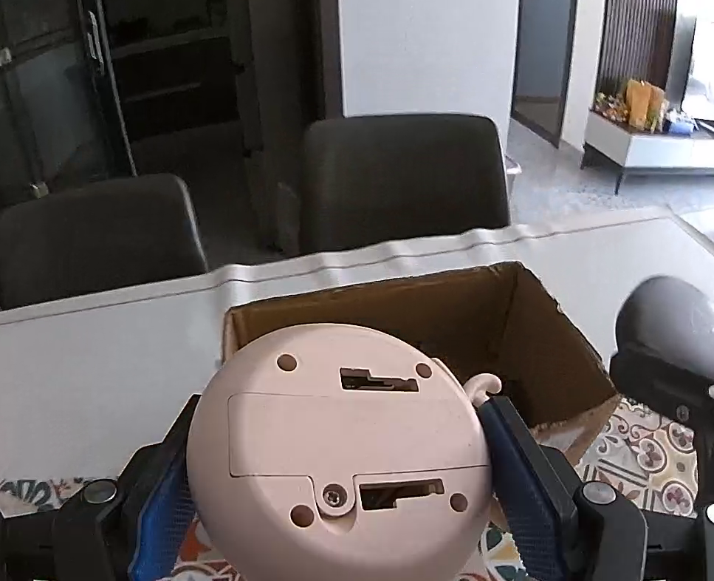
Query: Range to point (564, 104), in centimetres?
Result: I'd estimate 263.8 centimetres.
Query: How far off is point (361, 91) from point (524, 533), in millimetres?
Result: Best guess: 1400 millimetres.
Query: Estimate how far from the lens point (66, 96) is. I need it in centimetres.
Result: 115.9 centimetres from the camera.
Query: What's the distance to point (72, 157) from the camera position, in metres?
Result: Around 1.302 metres.
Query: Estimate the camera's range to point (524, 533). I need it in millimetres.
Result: The depth is 80 millimetres.
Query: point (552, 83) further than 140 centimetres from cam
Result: yes
